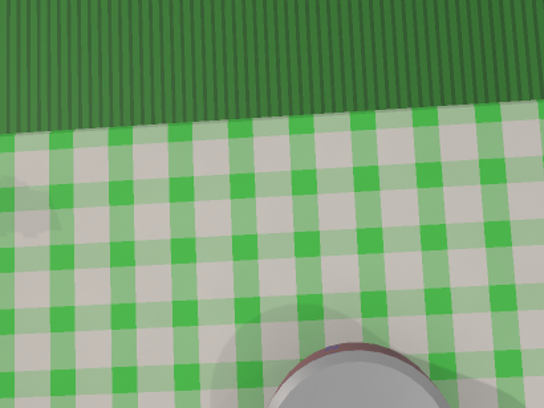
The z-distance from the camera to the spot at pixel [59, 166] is 28.1 cm.
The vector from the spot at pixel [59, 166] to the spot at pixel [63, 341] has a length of 8.8 cm.
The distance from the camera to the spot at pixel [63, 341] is 26.9 cm.
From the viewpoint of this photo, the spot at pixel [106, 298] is 26.9 cm away.
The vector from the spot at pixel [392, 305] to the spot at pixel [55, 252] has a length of 16.9 cm.
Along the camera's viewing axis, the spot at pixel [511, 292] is 24.3 cm out.
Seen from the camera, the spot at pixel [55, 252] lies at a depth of 27.5 cm.
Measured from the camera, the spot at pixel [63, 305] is 27.1 cm away.
